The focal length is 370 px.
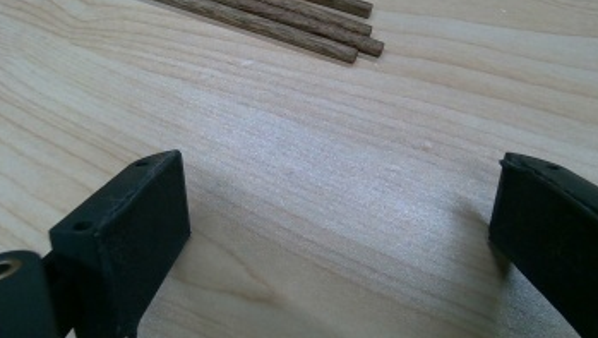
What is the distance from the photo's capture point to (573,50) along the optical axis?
5.01 inches

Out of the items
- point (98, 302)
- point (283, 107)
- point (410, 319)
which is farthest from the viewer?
point (283, 107)

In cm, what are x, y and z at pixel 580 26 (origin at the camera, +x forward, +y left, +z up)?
(13.2, -10.3, 5.2)

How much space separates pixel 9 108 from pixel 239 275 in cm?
9.5

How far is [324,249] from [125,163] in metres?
0.07

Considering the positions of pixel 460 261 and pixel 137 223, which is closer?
pixel 137 223

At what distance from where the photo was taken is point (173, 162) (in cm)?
8.6

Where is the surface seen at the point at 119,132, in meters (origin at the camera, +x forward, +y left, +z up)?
(0.119, 0.057, 0.012)

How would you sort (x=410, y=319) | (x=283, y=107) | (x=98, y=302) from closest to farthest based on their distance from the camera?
(x=98, y=302) < (x=410, y=319) < (x=283, y=107)

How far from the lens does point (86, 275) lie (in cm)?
6.2

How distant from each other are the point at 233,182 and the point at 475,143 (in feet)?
0.25

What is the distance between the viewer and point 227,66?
0.422 feet

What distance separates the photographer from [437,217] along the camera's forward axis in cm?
10.7

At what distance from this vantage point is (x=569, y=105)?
119 millimetres

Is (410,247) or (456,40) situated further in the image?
(456,40)

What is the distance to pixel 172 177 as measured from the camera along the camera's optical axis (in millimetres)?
85

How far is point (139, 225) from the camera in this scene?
0.235 ft

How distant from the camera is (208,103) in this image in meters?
0.12

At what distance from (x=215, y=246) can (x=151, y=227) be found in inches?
1.21

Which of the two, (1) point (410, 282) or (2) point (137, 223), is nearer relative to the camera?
(2) point (137, 223)

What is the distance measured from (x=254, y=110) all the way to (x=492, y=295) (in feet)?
0.29

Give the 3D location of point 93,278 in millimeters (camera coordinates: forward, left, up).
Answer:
(62, 34, -18)

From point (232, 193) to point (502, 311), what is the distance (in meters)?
0.08
